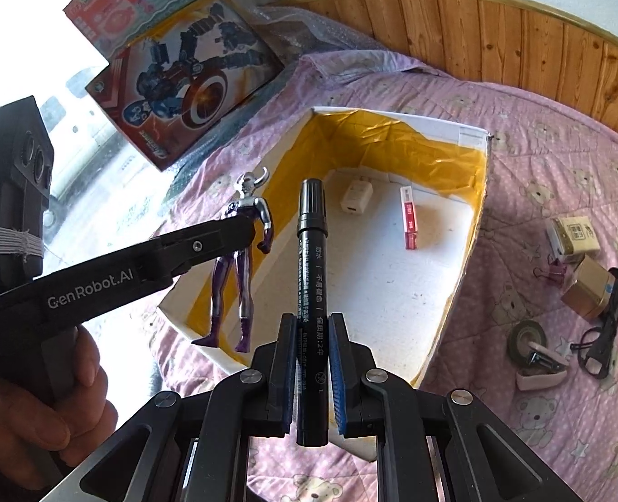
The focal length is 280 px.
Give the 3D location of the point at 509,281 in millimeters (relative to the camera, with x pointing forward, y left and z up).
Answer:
(255, -226, -35)

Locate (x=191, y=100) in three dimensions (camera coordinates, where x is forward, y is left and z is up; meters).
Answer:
(0.577, 0.290, 0.374)

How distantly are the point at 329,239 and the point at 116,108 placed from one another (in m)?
0.597

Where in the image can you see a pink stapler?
[541,370]

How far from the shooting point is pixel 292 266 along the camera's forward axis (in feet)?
1.168

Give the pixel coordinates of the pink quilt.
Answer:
(584,424)

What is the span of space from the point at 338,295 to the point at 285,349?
0.228 meters

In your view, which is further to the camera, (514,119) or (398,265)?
(514,119)

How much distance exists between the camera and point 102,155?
3.230 meters

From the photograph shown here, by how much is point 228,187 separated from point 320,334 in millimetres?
435

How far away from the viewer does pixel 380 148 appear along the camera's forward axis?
33.4cm

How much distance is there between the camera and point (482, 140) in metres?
0.234

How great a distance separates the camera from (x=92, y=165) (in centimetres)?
322.0

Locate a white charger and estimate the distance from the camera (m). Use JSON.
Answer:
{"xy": [357, 196], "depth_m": 0.358}

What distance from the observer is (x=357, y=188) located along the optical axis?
0.365 meters

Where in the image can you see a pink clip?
(550, 274)

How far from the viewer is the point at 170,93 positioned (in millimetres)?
540

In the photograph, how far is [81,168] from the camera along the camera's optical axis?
316.9 cm

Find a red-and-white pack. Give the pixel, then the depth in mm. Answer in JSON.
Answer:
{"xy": [410, 217], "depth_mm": 298}

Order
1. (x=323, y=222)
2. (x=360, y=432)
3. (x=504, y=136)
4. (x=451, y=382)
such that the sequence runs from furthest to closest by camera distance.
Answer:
(x=504, y=136) → (x=451, y=382) → (x=323, y=222) → (x=360, y=432)

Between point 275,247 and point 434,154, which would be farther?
point 275,247

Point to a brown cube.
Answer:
(590, 287)

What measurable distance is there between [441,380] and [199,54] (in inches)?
31.52
